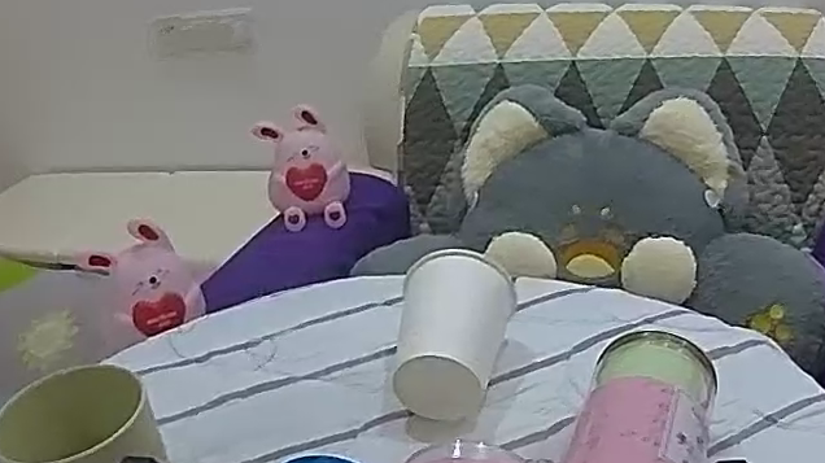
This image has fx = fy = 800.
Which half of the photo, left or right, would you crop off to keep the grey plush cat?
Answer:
Left.
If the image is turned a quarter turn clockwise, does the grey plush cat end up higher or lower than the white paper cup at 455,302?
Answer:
Lower.
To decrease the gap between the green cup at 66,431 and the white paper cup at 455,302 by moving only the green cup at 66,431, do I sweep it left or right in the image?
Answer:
Right.
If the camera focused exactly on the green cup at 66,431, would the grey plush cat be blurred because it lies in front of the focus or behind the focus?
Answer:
Behind the focus.
